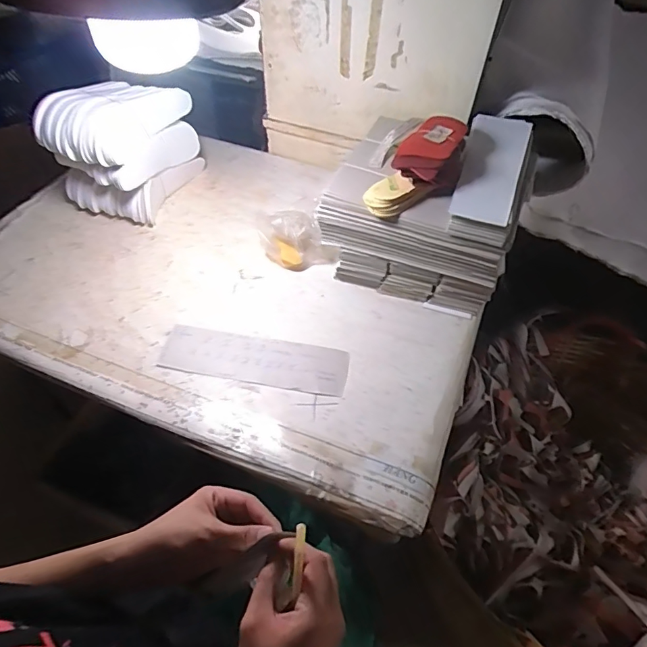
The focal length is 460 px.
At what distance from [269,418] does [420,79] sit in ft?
2.360

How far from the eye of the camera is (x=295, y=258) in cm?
95.1

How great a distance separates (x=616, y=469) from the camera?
4.017 ft

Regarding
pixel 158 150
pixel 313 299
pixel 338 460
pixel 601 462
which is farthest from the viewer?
pixel 601 462

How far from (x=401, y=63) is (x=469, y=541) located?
1.040m

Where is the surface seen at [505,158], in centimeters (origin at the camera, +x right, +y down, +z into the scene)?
(32.1, -29.1, 81.5)

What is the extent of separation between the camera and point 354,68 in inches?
37.56

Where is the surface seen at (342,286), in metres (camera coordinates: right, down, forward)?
(0.039, -0.076, 0.939)

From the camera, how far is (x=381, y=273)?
885mm

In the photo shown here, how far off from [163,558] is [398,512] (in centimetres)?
34.2

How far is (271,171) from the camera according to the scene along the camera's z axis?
116.2 cm

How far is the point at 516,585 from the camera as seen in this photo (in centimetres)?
104.1

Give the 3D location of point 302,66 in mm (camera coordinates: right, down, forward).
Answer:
(-45, -557, 1003)

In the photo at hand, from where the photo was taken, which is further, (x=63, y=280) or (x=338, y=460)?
(x=63, y=280)

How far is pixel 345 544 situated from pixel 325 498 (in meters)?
0.385

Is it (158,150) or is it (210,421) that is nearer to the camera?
(210,421)

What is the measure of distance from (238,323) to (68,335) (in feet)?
1.011

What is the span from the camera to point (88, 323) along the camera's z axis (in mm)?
879

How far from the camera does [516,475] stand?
1.141 meters

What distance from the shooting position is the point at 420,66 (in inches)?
35.75

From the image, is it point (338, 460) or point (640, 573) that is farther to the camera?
point (640, 573)

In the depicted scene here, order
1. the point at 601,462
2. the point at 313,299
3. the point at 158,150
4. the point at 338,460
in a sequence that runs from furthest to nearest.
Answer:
the point at 601,462, the point at 158,150, the point at 313,299, the point at 338,460

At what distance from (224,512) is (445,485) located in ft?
2.544
